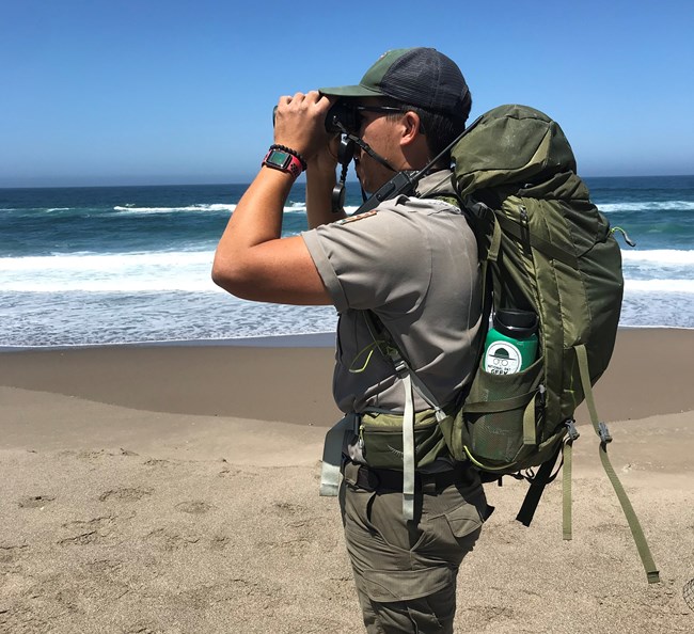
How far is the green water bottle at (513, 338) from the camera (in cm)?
159.4
